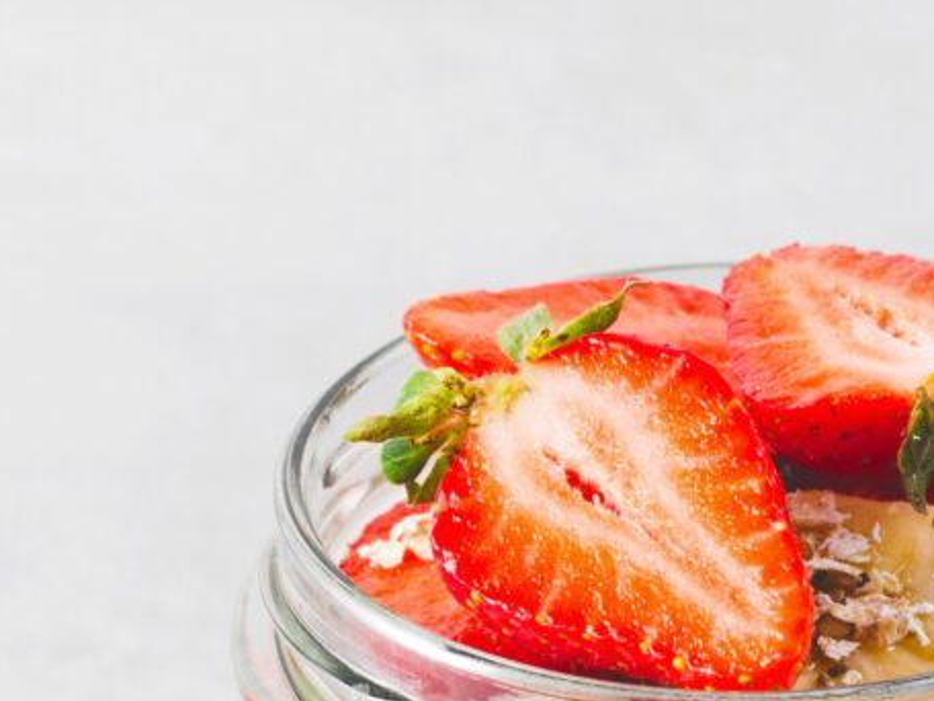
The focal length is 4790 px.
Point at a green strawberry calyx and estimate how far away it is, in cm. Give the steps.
Pixel: (461, 396)
Edges: (379, 466), (627, 283)
Span in the image = sqrt((627 - 379)^2 + (466 - 283)^2) = 308 px
Physical span: about 2.7 cm
Depth = focal length * physical span / span in the image = 4790 * 2.7 / 308 = 42.0 cm
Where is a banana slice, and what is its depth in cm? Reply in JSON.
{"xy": [892, 636], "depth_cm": 40.8}
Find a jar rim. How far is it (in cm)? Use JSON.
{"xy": [748, 697], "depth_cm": 39.4}
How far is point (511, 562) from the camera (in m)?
0.41
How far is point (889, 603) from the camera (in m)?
0.41
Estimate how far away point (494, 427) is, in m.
0.41
